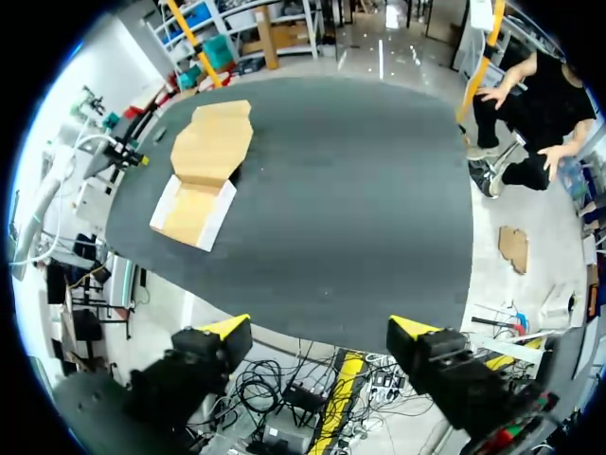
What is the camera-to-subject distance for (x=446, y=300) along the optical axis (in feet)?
0.95

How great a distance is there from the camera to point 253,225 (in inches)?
14.32

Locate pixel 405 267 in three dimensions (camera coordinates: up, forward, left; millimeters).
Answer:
(-42, 312, -152)

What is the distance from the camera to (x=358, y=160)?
1.222 feet

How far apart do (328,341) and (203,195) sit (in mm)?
404

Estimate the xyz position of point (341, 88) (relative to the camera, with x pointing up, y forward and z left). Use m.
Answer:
(0.446, 0.444, -0.072)

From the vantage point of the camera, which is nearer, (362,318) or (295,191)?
(362,318)

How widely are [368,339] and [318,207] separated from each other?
24.7 centimetres

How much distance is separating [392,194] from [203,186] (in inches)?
16.38

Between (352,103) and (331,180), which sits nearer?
(331,180)

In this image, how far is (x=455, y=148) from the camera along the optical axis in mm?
359

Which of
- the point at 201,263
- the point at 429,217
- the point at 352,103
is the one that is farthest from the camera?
the point at 352,103

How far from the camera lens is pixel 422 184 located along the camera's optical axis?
0.34m

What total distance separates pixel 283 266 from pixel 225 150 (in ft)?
0.86

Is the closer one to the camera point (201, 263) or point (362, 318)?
point (362, 318)

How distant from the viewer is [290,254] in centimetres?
34.2

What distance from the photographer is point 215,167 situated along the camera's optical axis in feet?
1.16

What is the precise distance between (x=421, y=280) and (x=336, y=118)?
0.40 meters

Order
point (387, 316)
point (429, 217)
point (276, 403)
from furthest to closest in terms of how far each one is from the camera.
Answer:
point (276, 403), point (429, 217), point (387, 316)

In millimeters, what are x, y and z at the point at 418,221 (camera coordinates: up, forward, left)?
(40, 329, -186)

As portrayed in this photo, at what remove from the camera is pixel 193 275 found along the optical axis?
35.7 centimetres

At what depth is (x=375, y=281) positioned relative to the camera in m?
0.31

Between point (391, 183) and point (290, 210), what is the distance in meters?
0.20
